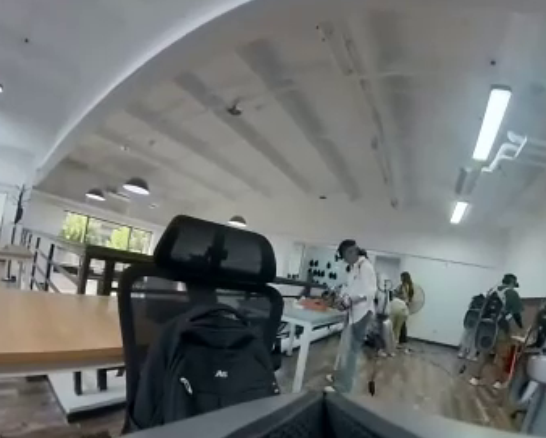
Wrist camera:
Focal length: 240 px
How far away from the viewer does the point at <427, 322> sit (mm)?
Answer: ~4619 mm
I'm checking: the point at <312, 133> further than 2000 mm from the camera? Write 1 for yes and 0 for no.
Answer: 1
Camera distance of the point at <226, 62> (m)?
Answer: ~3.268 m
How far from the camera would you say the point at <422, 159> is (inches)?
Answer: ~151.3 in
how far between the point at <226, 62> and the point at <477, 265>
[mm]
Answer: ~6333 mm
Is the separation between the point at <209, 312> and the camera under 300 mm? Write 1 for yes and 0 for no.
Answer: 0
